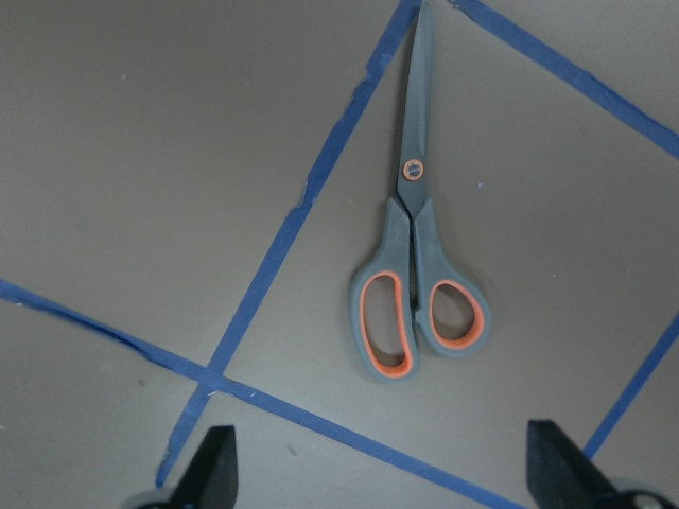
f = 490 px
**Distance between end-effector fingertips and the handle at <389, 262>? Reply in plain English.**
Around 12.2 centimetres, I'd say.

